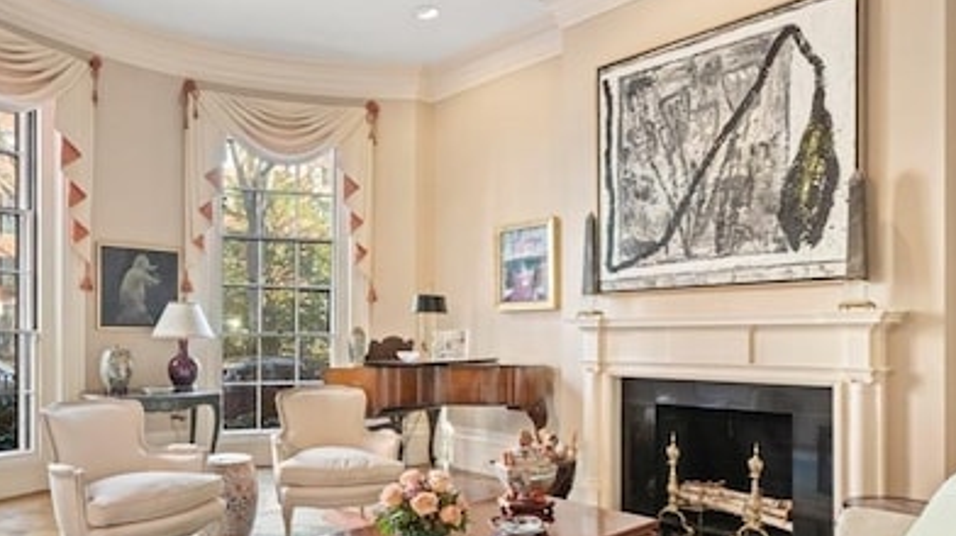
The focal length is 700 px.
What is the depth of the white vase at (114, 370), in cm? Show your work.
Opposite edges: (116, 345), (116, 395)
Physical size ≈ 36.2 cm
Apparent size = 395 - 345 = 50 px
Distance = focal length * physical size / apparent size = 700 * 36.2 / 50 = 506.8 cm
